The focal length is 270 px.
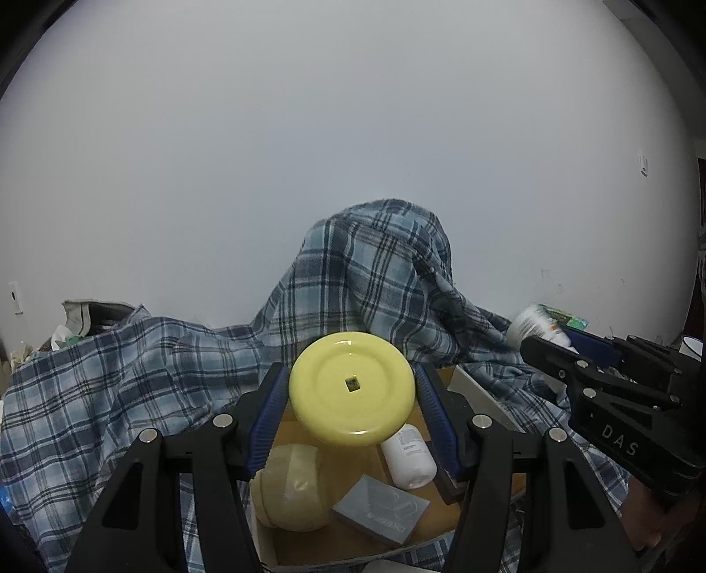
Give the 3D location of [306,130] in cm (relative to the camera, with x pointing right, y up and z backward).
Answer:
(-6.9, 24.8, -34.3)

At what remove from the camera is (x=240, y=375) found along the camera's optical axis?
0.979 feet

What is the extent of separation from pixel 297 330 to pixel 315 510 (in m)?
0.170

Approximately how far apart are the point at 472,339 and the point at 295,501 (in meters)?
0.287

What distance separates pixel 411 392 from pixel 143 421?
0.287 m

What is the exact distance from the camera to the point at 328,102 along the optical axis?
0.332 meters

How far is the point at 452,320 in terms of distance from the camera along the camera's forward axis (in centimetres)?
32.9

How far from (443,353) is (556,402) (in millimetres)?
176

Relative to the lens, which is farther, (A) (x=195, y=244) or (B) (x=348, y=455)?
(A) (x=195, y=244)

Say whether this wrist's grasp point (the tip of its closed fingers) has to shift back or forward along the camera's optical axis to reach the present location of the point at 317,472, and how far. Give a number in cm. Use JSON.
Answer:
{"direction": "forward", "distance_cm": 2.4}

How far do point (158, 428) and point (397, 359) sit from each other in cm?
25.8

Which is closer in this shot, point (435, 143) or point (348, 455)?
point (348, 455)

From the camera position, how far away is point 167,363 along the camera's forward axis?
0.849 ft

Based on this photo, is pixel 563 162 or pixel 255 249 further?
pixel 563 162

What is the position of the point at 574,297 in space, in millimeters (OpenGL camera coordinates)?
(601, 0, -553)

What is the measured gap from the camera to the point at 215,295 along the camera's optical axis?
0.397 m

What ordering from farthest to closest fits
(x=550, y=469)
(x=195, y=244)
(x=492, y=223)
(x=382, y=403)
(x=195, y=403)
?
(x=492, y=223)
(x=195, y=244)
(x=195, y=403)
(x=382, y=403)
(x=550, y=469)

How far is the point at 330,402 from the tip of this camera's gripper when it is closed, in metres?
0.026

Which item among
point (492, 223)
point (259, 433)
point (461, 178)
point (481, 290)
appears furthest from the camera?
point (481, 290)

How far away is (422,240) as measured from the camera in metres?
0.282

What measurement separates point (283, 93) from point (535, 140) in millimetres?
491

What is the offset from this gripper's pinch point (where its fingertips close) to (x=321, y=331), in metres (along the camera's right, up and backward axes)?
(-0.032, 0.000, -0.148)

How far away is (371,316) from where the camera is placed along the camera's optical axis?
10.90 inches

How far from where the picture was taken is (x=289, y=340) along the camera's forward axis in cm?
26.4

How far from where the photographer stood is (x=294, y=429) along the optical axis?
26.8 cm

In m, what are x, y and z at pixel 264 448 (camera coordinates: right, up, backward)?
(-0.028, -0.048, -0.073)

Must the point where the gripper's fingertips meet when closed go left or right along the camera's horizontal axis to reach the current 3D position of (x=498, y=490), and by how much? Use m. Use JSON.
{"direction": "right", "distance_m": 0.034}
